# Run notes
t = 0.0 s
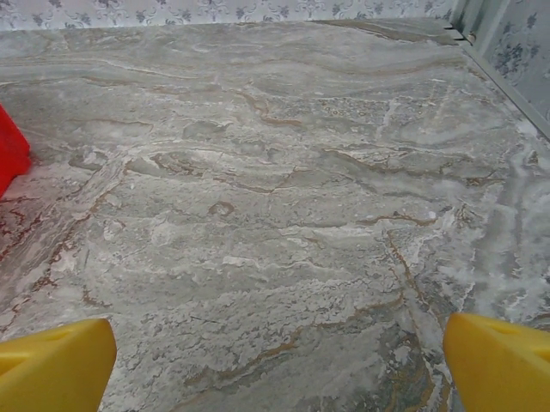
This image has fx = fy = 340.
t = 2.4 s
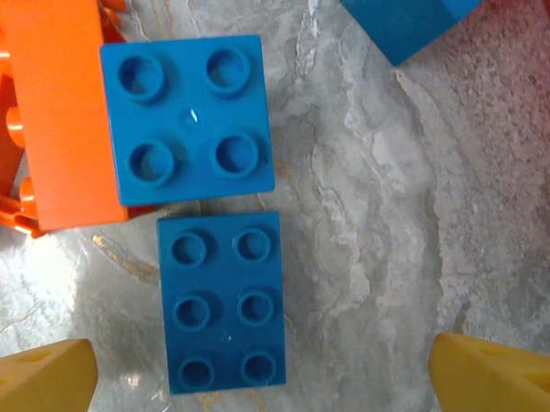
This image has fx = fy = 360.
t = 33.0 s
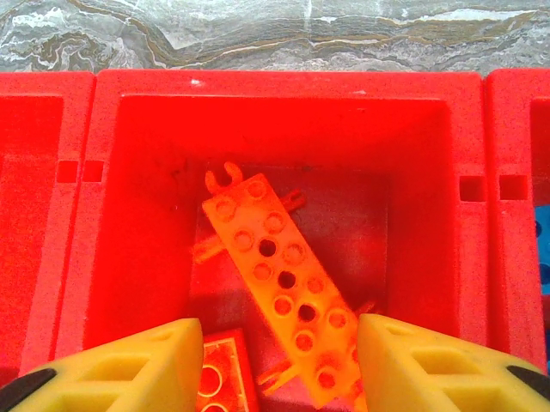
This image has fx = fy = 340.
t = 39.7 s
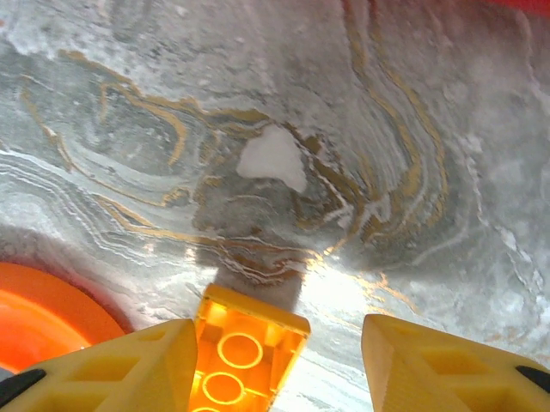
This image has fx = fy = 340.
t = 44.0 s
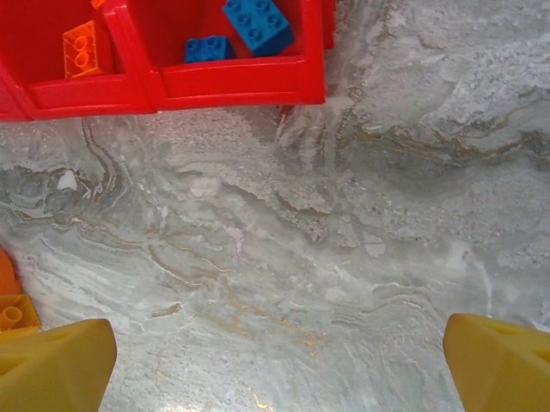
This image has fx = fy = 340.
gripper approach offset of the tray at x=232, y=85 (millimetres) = 153
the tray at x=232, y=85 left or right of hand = left
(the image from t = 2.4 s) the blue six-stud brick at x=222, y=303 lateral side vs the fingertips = left
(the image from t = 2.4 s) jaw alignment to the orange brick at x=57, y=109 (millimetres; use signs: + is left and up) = +43, +61
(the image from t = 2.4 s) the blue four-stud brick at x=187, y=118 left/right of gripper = left
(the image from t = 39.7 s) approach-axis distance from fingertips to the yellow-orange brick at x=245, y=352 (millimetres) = 6
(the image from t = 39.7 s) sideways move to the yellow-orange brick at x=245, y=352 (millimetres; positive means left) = +11
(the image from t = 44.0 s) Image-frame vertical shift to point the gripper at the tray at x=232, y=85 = up
